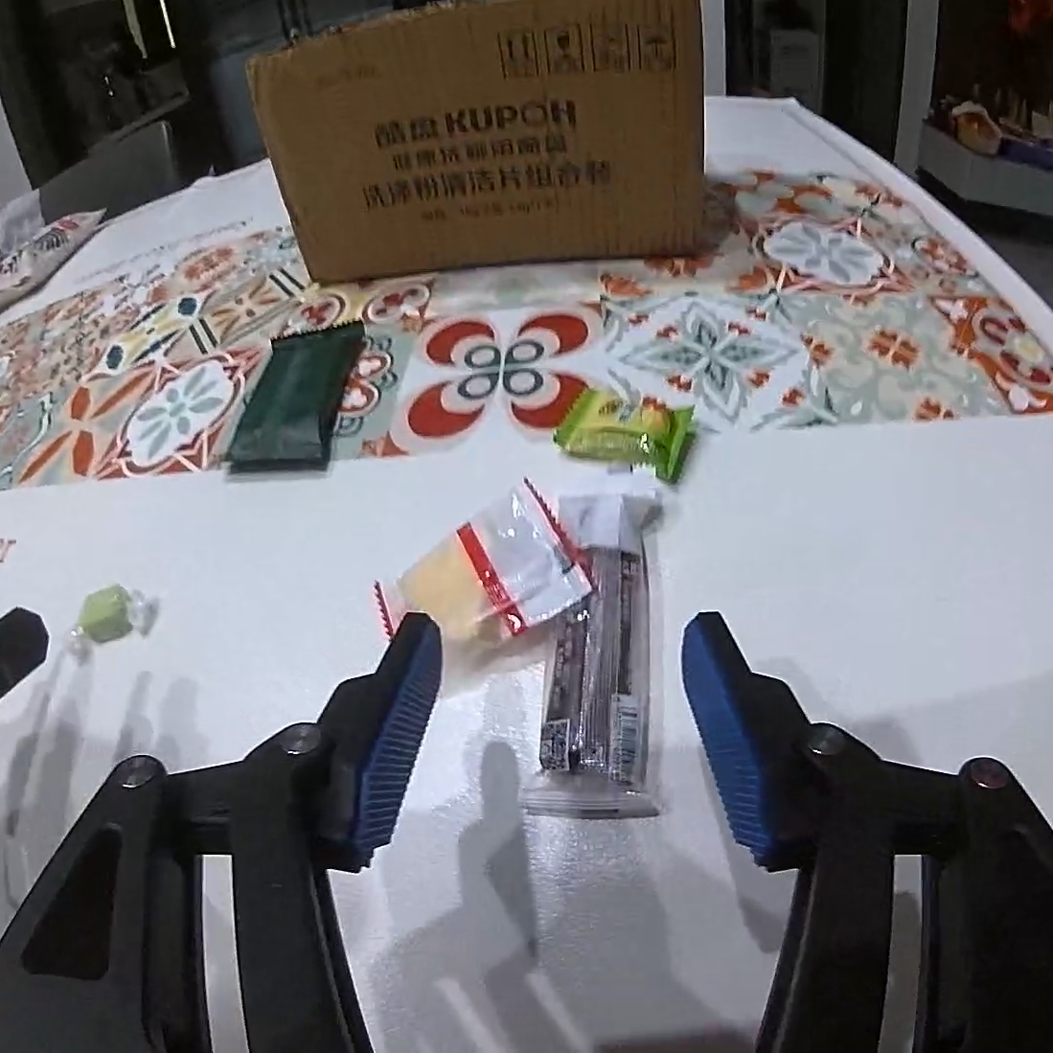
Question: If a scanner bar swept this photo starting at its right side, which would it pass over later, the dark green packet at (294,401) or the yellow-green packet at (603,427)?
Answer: the dark green packet

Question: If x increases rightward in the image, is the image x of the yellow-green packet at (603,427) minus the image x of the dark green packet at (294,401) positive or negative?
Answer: positive

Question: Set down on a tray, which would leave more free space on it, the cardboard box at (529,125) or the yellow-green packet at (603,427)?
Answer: the yellow-green packet

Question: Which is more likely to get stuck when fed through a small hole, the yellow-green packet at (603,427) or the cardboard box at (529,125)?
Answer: the cardboard box

